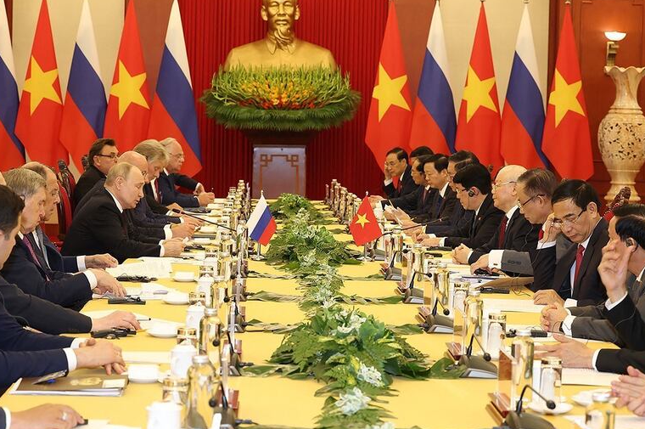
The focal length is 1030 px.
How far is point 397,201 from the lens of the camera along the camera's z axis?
34.2 feet

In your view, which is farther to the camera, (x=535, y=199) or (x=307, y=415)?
(x=535, y=199)

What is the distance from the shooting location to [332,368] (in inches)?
109

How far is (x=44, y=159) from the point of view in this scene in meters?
10.9

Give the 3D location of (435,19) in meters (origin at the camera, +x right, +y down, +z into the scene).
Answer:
(1.28, -2.21, 11.66)

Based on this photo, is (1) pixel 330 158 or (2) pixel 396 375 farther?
(1) pixel 330 158

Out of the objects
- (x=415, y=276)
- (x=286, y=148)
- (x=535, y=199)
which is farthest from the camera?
(x=286, y=148)

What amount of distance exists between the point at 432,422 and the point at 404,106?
9405 millimetres

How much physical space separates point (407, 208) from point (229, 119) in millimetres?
2074

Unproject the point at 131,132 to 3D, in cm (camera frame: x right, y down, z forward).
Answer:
(-205, -89, 1105)

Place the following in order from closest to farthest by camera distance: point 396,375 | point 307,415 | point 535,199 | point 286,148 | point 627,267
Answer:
point 307,415
point 396,375
point 627,267
point 535,199
point 286,148

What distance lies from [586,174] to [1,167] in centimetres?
625

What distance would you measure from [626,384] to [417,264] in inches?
81.6

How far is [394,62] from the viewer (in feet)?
38.4

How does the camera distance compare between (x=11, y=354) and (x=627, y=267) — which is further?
(x=627, y=267)

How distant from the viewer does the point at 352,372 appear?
8.84 ft

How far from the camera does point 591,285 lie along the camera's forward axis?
453cm

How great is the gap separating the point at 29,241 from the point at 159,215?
374 centimetres

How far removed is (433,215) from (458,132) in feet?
8.43

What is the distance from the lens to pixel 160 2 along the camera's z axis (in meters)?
12.1

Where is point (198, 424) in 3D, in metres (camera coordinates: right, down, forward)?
(-0.26, 0.43, 2.12)

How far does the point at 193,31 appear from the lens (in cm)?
1242

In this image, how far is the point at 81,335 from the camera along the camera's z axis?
344cm
